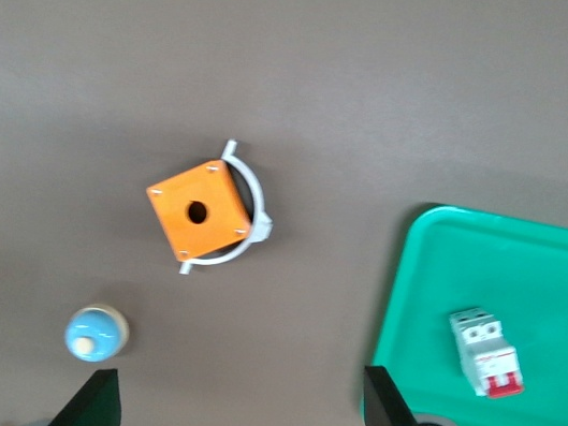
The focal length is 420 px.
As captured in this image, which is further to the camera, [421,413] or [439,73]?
[421,413]

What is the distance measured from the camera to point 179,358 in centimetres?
48.0

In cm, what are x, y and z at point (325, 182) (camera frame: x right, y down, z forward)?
(4.3, -3.1, 43.8)

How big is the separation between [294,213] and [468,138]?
0.190m

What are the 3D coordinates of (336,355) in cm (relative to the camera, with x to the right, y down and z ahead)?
(5.9, 16.2, 46.9)

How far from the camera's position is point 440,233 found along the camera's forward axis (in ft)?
1.440

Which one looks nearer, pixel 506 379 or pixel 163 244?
pixel 506 379

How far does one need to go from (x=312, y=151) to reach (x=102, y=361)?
35.1 centimetres

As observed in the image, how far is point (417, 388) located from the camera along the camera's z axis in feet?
1.540

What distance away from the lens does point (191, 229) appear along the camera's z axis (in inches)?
15.28

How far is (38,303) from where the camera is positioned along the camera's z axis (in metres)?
0.479

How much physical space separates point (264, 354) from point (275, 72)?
31.0cm

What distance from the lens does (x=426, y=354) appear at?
46.2 centimetres

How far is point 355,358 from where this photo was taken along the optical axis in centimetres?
46.9

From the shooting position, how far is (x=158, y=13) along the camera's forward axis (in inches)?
16.48

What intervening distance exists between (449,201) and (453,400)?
0.229 meters

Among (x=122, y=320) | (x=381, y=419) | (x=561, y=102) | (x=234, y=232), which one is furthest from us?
(x=122, y=320)

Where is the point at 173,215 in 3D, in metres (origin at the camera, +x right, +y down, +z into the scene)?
(-0.104, 0.002, 0.387)

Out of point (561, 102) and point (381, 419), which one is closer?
point (381, 419)

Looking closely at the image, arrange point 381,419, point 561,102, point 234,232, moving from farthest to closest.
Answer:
point 561,102 → point 234,232 → point 381,419

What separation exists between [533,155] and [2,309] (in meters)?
0.616

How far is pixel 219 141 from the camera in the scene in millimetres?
436

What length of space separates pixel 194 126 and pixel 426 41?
0.245m
